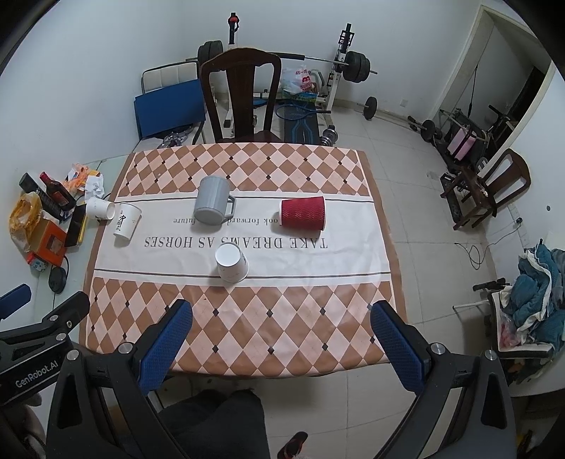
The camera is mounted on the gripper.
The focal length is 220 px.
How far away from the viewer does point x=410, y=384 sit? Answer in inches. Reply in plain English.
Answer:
The distance from the camera to point x=410, y=384 is 2.6 inches.
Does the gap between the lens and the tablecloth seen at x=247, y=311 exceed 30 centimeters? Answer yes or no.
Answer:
yes
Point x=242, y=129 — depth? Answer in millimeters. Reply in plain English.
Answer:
From the viewpoint of this photo, point x=242, y=129 is 1132 millimeters away.
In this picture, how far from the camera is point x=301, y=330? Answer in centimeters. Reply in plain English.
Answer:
The camera sees point x=301, y=330 at a depth of 44.9 centimeters.
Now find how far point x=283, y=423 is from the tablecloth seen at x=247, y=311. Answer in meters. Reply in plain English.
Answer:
The estimated distance from point x=283, y=423 to the tablecloth seen at x=247, y=311 is 0.872 meters.
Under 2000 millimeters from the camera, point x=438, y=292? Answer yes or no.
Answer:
yes
